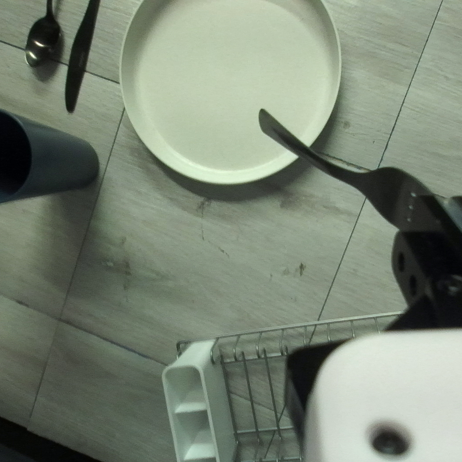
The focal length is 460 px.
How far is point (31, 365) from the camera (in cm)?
61.4
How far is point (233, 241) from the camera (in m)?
0.556
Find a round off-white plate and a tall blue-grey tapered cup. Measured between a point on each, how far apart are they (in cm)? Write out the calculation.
Round off-white plate: pixel (231, 76), depth ≈ 53.6 cm
Tall blue-grey tapered cup: pixel (56, 162), depth ≈ 47.1 cm
Gap in the image plane ≈ 20.6 cm
Depth gap = 53.6 - 47.1 = 6.5 cm
Straight-line distance = √(gap in the image plane² + depth gap²) = √(20.6² + 6.5²) = 21.6 cm
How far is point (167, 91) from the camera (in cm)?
54.8
